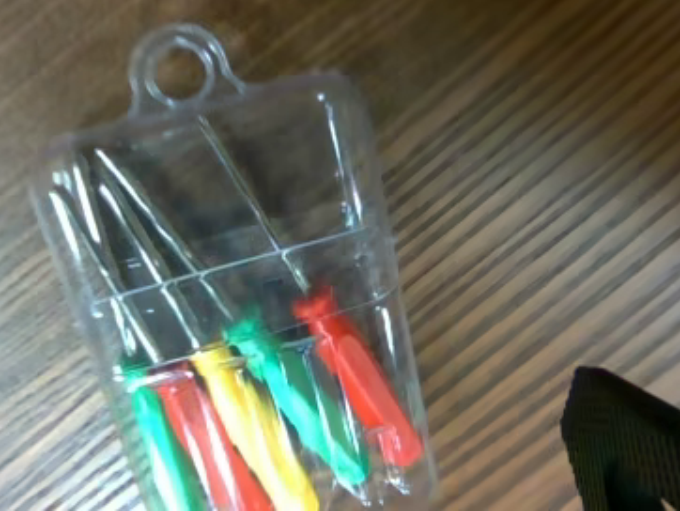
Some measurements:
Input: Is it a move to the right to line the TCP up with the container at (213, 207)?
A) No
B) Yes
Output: A)
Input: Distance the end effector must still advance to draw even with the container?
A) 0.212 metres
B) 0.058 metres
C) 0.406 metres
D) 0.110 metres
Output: B)
